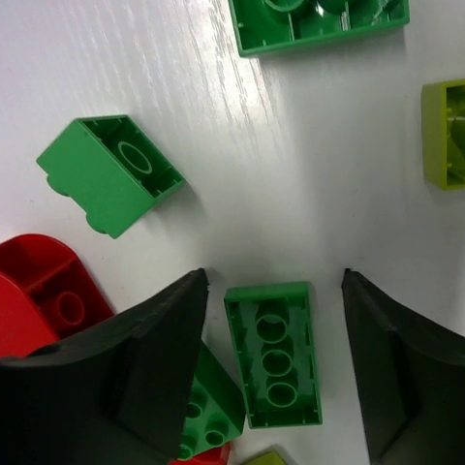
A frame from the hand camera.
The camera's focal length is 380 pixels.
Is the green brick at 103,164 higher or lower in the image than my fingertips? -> higher
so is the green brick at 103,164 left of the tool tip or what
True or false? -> true
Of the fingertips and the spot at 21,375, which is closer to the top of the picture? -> the fingertips
